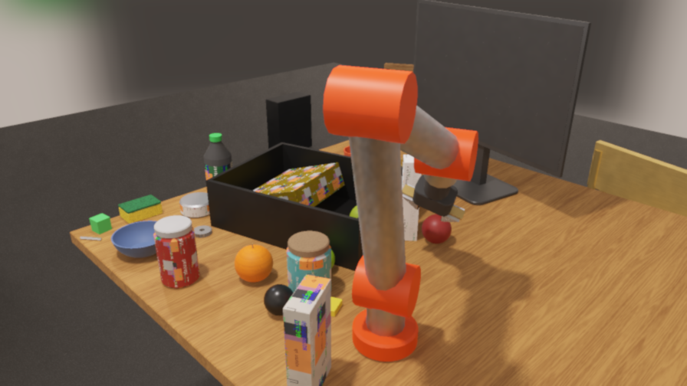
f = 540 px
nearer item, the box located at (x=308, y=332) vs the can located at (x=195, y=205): The box.
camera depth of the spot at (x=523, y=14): 1.24 m.
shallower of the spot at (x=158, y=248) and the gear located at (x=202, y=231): The spot at (x=158, y=248).
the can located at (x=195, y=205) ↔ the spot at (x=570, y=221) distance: 0.92 m.
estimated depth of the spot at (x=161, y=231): 1.02 m.
